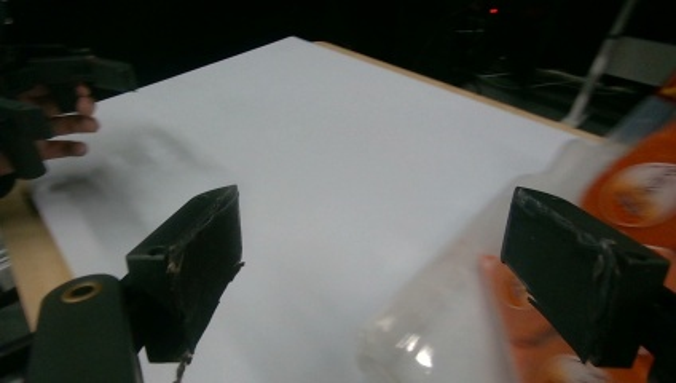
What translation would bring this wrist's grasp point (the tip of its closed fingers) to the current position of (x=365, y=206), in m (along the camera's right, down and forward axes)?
(0.019, 0.009, 0.230)

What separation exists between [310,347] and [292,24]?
1.50m

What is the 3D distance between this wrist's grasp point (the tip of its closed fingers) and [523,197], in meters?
0.05

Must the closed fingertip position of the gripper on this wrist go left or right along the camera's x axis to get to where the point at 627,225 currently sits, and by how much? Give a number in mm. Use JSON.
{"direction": "right", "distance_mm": 138}

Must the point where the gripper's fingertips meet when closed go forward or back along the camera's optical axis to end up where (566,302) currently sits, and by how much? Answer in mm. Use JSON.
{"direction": "back", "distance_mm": 39}

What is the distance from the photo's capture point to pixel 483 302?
0.856 feet

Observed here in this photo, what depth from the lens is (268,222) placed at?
1.083 feet

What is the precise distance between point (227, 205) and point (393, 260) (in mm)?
229

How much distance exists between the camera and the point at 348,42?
173.7 cm

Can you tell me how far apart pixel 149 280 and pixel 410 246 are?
0.863 feet

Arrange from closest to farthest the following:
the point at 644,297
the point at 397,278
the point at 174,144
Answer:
the point at 644,297, the point at 397,278, the point at 174,144

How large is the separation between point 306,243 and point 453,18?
5.166 feet

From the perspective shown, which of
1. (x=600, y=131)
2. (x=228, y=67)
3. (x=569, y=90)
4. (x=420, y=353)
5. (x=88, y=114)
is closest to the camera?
(x=420, y=353)

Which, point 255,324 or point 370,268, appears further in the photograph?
point 370,268

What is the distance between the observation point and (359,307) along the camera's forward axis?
0.860 feet

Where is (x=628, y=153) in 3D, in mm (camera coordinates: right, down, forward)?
(156, -20, 184)

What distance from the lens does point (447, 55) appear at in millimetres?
1655

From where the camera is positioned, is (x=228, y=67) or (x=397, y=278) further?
(x=228, y=67)

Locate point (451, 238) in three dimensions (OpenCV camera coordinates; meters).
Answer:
(0.102, 0.042, 0.309)

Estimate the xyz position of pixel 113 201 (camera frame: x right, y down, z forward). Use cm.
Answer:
(-23.1, 1.1, 35.7)

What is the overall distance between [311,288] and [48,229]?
283 mm

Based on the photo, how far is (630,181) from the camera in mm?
179

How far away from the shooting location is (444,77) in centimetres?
173.8

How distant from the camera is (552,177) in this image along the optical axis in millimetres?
280

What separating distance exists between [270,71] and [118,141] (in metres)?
0.27

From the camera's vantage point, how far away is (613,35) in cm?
134.7

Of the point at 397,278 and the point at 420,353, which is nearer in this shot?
the point at 420,353
